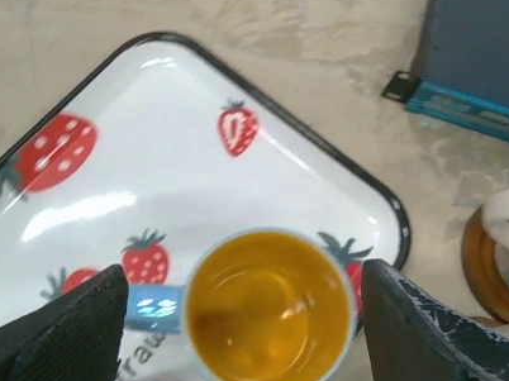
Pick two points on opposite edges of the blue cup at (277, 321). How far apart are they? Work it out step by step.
True size ≈ 8.5 cm
Opposite edges: (193, 267), (341, 363)
Size in pixels = √((341 - 193)² + (363 - 267)²) = 176 px
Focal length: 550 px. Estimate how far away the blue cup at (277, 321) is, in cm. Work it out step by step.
Distance from the camera = focal length × true size / size in pixels = 550 × 8.5 / 176 = 26.6 cm
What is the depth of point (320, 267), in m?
0.281
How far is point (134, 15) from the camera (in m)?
0.443
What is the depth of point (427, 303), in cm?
10.9
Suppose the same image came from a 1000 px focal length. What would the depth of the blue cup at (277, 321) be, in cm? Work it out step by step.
Distance from the camera = focal length × true size / size in pixels = 1000 × 8.5 / 176 = 48.3 cm
